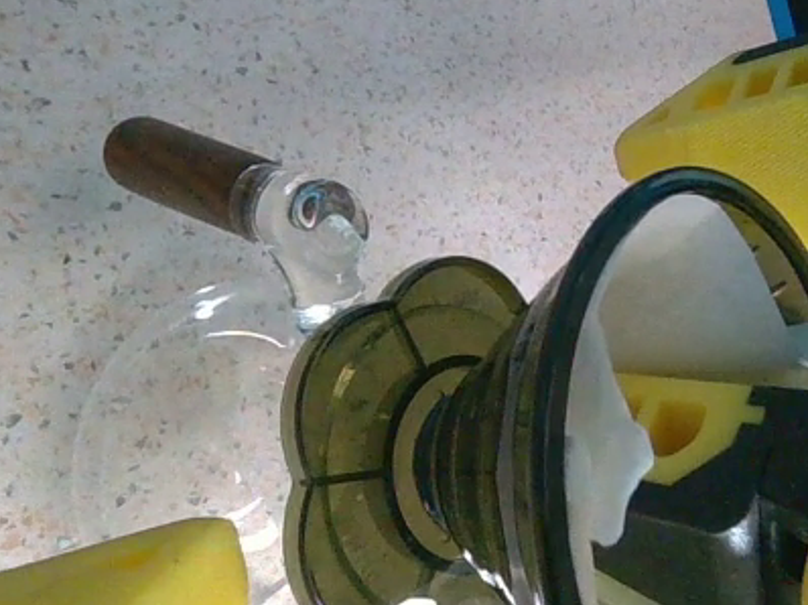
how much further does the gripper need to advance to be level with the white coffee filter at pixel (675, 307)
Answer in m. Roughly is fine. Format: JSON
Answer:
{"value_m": 0.06}
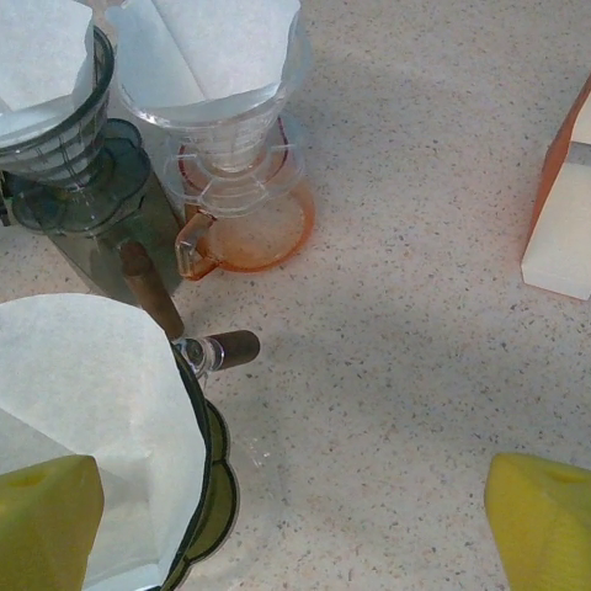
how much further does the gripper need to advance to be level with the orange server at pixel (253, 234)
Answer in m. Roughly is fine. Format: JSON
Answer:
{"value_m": 0.31}
